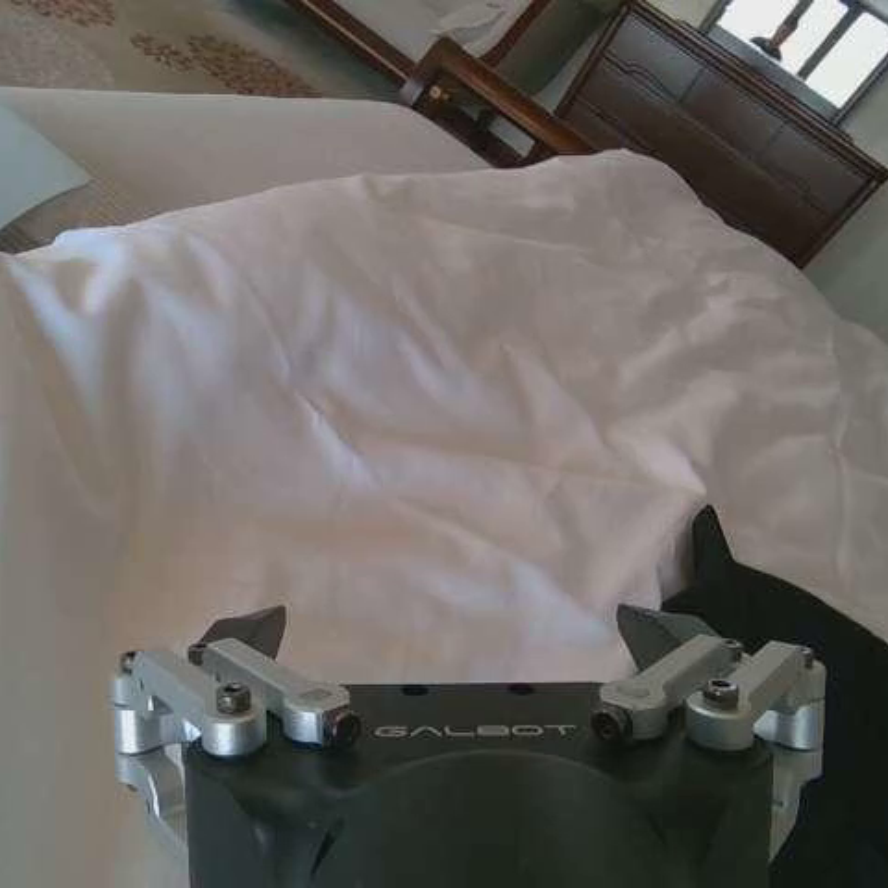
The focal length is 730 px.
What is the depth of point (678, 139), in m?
2.663
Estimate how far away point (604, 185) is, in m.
1.053
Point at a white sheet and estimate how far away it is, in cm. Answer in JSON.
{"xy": [430, 411], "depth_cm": 40.0}
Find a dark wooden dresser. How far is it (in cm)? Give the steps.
Pixel: (659, 91)
Edge pixels: (592, 55), (850, 215)
Size in pixels = sqrt((850 - 592)^2 + (215 - 55)^2) = 304 px
Actual size: about 108.5 cm
Distance from the camera = focal length * actual size / size in pixels = 730 * 108.5 / 304 = 260.5 cm
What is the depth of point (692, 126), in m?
2.628
